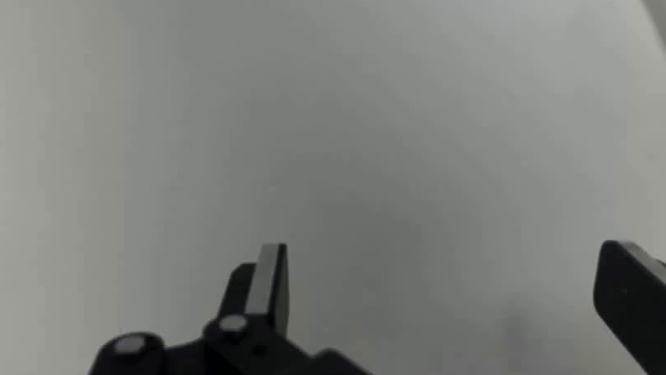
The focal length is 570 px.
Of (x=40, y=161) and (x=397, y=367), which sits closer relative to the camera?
(x=40, y=161)

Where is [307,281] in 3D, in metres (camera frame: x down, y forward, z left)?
(0.053, 0.320, 0.015)

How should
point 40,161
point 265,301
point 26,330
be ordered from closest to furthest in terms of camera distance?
point 265,301 < point 40,161 < point 26,330

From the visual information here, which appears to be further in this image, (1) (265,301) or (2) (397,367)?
(2) (397,367)

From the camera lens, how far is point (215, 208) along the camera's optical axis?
29.3 cm

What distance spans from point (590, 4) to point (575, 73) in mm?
31

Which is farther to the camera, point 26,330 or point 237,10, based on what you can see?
point 26,330

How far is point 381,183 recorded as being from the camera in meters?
0.29

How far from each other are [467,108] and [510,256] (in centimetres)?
9.5

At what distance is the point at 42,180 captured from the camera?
0.28 meters

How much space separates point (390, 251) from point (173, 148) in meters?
0.13

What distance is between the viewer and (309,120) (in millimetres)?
269

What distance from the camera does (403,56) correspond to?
254 mm

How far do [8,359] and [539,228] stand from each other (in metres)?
0.32

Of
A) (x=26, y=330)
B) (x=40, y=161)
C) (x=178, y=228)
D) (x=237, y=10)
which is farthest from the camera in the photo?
(x=26, y=330)

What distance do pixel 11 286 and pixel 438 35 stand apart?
0.26m

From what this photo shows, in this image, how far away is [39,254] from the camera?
304 millimetres

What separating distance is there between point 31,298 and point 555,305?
30.4 cm

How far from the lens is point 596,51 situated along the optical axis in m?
0.26

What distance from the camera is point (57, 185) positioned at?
28.2 cm

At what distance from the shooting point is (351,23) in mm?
246

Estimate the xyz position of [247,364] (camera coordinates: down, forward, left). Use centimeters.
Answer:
(3.2, 10.2, 1.5)

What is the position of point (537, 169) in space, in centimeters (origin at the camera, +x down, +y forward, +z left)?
(-0.9, 28.7, -10.3)
